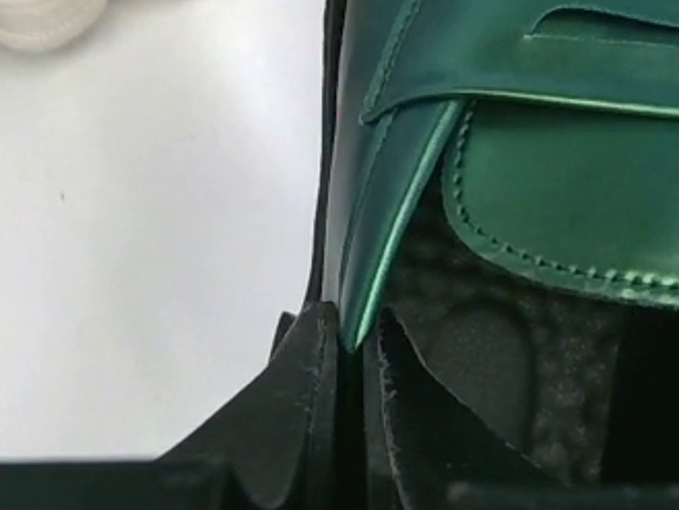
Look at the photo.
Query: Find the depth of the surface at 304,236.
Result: 46.7cm
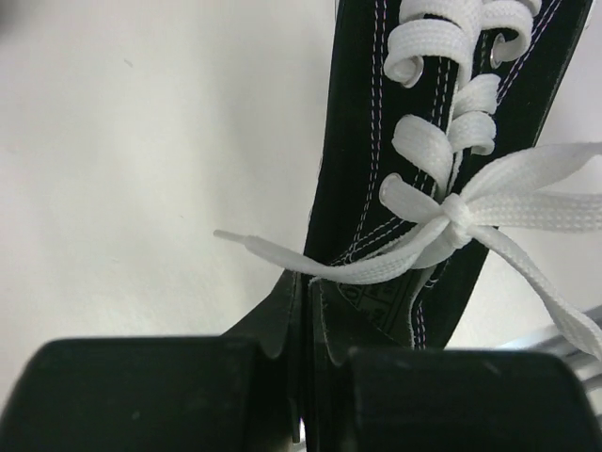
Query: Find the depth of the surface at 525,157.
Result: 9.6cm
